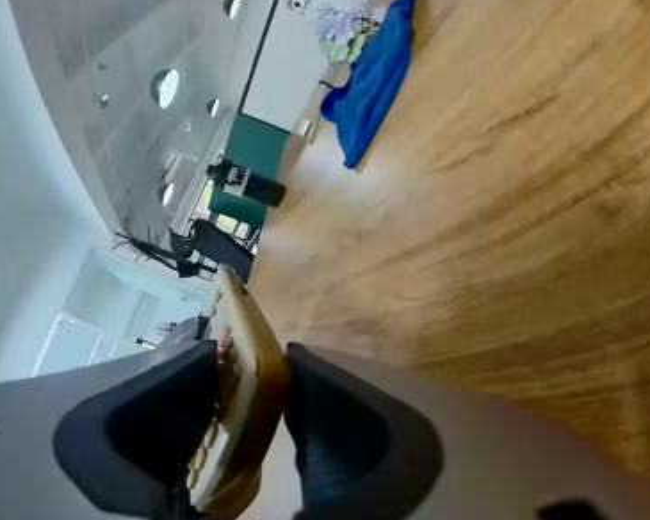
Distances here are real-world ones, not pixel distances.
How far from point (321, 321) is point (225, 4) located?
5.99 m

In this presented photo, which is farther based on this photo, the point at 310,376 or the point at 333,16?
the point at 333,16

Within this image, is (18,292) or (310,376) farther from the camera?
(18,292)

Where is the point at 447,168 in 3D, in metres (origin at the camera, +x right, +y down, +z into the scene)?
(0.098, -0.067, 0.202)

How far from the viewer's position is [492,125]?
163 millimetres

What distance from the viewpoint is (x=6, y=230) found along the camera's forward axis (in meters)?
1.55

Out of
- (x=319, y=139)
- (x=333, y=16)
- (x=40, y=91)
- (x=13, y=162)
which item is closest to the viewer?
(x=333, y=16)

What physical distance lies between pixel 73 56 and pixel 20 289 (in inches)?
115.61

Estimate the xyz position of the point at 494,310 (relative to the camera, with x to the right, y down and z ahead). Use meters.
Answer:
(0.093, 0.029, 0.145)

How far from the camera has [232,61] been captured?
4.64 metres

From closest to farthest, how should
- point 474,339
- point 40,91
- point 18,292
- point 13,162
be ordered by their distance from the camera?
point 474,339 < point 40,91 < point 13,162 < point 18,292

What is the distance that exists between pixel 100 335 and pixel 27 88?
3.00m

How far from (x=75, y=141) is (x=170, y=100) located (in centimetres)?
179.4

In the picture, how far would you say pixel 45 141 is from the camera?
1020 millimetres

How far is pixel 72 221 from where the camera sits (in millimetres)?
2342

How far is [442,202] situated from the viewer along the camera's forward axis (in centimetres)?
20.2

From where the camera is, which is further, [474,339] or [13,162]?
[13,162]

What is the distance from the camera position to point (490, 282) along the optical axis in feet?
0.50

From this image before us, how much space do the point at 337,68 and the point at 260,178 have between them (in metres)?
0.35

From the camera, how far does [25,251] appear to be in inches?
76.92

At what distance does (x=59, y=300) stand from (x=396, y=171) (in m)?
3.87

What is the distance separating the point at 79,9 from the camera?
1269 mm

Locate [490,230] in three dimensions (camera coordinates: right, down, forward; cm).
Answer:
(10.0, -1.5, 15.8)
